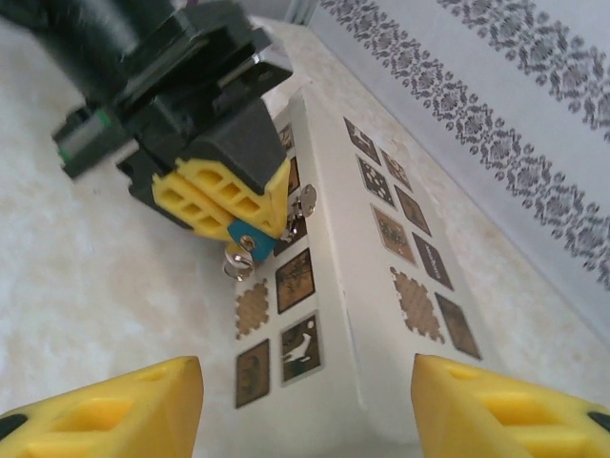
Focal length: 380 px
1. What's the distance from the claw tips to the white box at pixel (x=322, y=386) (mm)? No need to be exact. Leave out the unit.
56
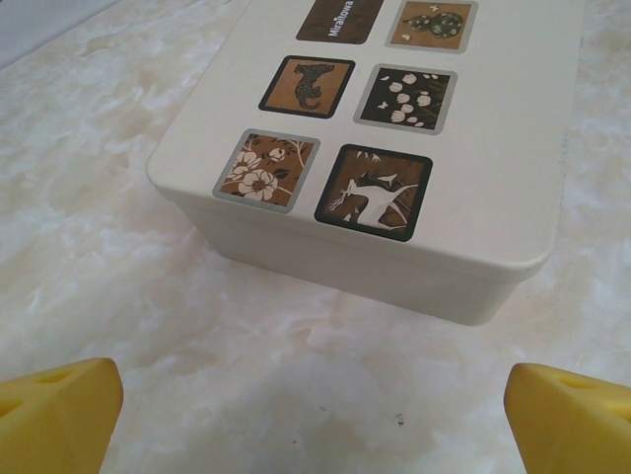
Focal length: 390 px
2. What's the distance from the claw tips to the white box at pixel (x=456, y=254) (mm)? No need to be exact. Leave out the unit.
74
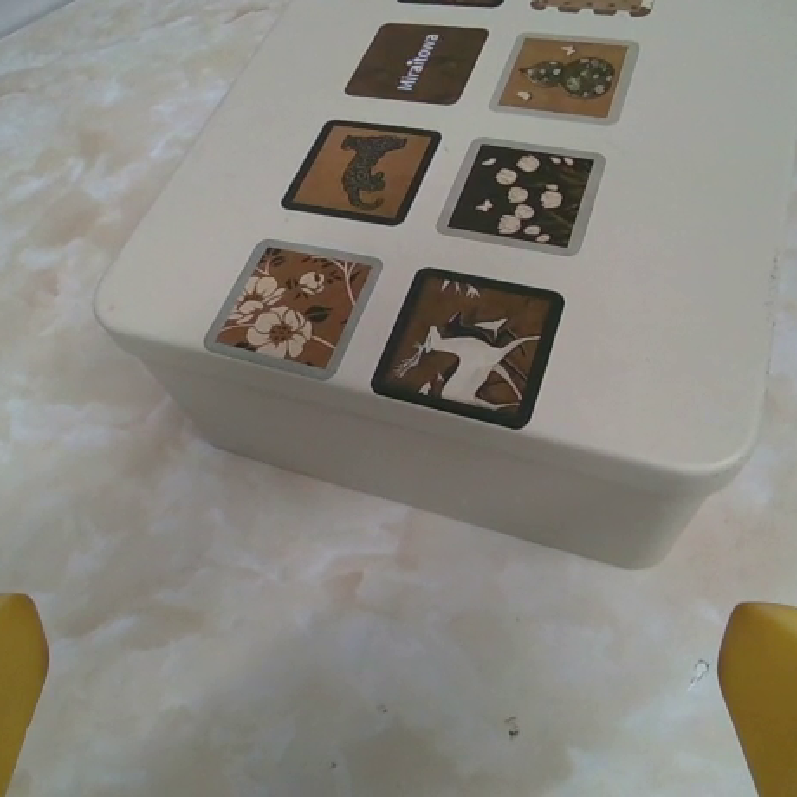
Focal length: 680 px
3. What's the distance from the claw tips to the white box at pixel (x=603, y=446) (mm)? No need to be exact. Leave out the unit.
78
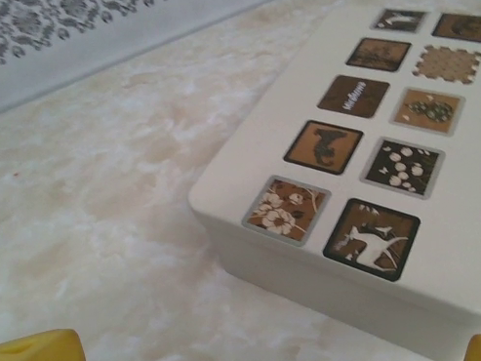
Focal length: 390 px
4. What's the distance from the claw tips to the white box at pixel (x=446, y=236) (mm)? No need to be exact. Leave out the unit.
128
